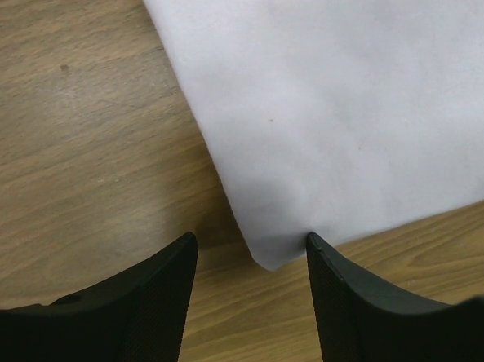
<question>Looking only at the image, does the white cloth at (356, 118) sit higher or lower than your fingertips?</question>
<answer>Higher.</answer>
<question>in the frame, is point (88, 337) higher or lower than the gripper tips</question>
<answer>Lower.</answer>
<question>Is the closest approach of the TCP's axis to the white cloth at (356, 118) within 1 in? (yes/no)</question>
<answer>No.</answer>
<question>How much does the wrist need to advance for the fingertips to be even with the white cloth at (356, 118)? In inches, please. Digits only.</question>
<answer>1.4</answer>
